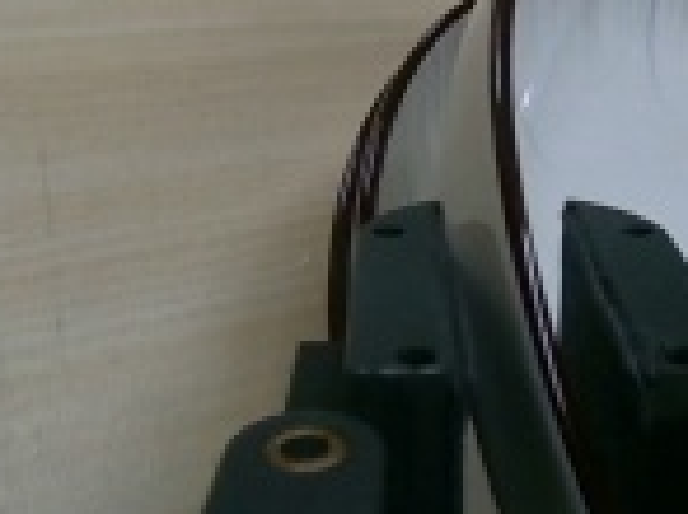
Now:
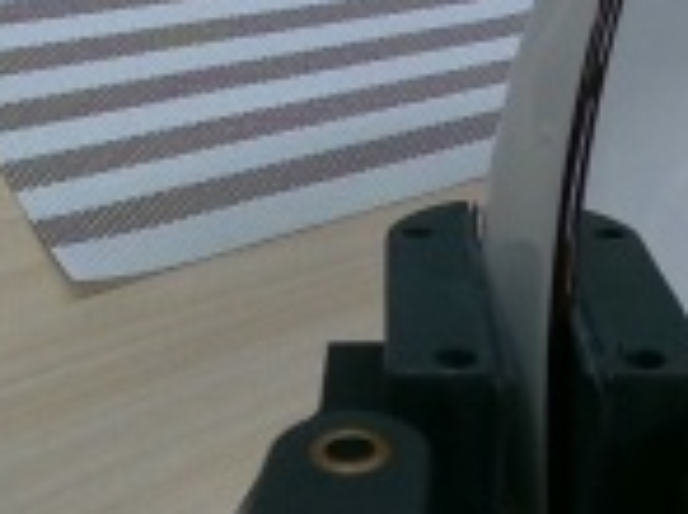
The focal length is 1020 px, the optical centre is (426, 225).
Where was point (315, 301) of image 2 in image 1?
out of view
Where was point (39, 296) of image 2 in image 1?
out of view
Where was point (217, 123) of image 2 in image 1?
out of view
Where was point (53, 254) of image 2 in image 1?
out of view
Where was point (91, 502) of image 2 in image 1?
[212, 54]
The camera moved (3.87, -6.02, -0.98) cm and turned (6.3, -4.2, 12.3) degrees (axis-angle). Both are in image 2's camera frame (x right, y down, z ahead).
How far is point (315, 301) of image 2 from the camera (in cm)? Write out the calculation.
In image 1: out of view, so can't triangulate
Depth ≈ 26.5 cm
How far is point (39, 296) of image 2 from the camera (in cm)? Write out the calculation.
In image 1: out of view, so can't triangulate
Depth ≈ 24.0 cm
